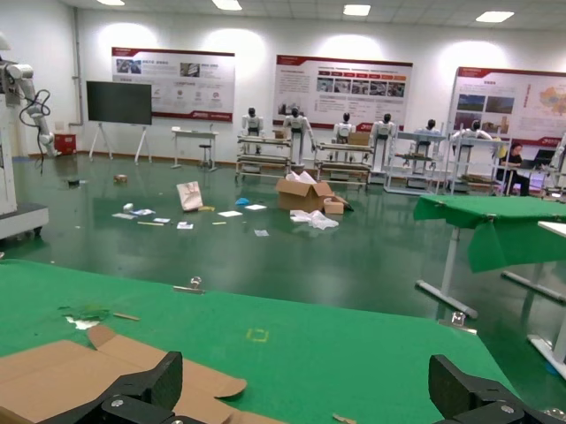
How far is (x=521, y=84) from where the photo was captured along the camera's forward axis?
20.720ft

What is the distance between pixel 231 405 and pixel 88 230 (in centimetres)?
348.2

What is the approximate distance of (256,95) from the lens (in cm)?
715.7

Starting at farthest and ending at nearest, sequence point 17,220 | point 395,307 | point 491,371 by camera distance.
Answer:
point 17,220
point 395,307
point 491,371

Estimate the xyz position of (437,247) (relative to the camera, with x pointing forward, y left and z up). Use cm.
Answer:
(354.1, -156.3, -34.3)

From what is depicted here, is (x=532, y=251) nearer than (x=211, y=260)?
Yes

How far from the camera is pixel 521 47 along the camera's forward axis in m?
6.235

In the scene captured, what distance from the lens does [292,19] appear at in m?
6.668

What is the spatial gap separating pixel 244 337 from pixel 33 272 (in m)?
0.578

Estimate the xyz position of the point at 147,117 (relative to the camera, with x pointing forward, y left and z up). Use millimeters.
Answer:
(7578, 3023, 2143)

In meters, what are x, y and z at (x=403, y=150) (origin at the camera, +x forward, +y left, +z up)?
(6.527, -2.242, 1.206)

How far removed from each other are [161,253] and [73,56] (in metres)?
6.548

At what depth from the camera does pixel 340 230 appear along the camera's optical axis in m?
3.941

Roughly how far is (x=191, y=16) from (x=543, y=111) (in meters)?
7.016

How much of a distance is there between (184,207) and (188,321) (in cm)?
373.9

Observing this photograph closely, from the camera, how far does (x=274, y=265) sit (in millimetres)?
2974

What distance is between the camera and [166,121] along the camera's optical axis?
7.585 meters

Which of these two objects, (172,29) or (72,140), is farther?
(72,140)

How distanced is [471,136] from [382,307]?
501.8 cm

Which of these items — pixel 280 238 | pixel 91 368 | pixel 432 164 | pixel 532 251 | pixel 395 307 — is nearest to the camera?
pixel 91 368

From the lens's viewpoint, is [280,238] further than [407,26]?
No

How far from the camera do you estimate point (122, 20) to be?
7.043 meters

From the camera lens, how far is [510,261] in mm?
1895
